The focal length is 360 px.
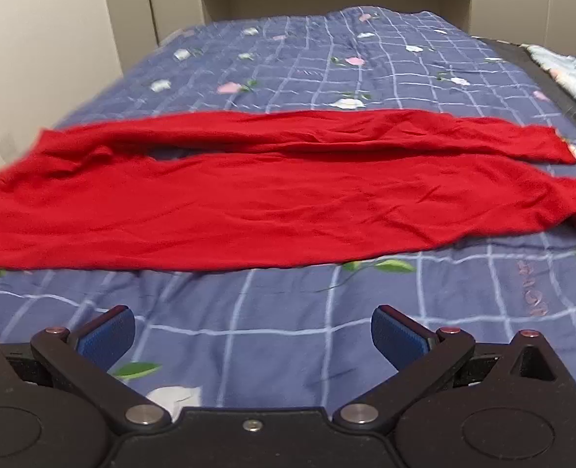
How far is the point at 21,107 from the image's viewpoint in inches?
43.90

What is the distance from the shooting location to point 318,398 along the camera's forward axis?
20.8 centimetres

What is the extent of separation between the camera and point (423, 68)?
639 mm

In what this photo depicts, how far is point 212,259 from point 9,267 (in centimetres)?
21.7

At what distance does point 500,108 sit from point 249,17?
1.683m

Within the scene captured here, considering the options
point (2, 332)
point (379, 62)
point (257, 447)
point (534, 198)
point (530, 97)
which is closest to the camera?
point (257, 447)

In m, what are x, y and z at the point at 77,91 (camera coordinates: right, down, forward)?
(-0.991, -0.676, 1.443)

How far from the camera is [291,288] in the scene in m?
0.280

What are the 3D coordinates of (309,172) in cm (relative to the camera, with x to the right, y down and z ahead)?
(2.3, -6.4, 38.3)

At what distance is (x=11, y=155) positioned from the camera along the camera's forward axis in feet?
3.613

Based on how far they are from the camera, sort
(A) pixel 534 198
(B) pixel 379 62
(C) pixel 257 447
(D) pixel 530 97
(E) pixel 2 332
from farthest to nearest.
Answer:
(B) pixel 379 62
(D) pixel 530 97
(A) pixel 534 198
(E) pixel 2 332
(C) pixel 257 447

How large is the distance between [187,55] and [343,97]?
49.8 cm

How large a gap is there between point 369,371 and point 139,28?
6.578 feet

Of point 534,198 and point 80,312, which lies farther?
point 534,198

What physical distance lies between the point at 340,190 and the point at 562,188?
0.243 m

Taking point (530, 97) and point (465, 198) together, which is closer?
point (465, 198)

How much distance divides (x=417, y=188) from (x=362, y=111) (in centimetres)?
19.8

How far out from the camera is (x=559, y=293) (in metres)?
0.241

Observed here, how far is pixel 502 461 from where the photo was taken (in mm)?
42

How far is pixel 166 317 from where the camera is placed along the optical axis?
264mm

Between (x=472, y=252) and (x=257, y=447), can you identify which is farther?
(x=472, y=252)

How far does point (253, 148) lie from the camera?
1.351 feet

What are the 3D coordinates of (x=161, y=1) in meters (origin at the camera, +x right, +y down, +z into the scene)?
(-0.618, -1.180, 1.512)
